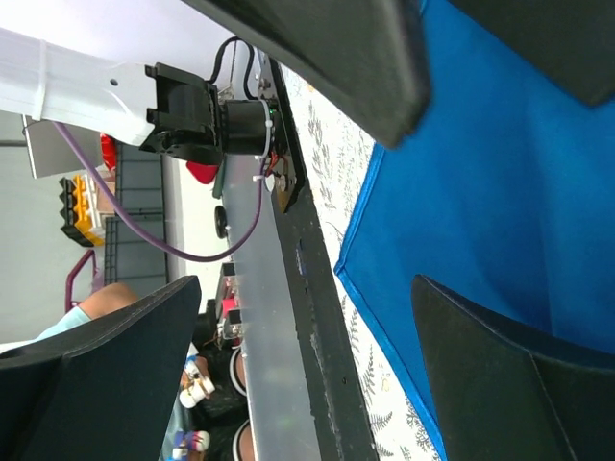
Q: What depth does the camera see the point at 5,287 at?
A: 86.6 in
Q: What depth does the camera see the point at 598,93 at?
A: 4.1 in
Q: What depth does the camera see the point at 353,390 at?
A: 11.5 in
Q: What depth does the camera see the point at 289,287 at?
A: 17.1 in
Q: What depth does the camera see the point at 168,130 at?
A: 14.1 in
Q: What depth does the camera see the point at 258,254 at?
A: 23.2 in
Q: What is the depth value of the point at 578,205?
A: 4.5 in
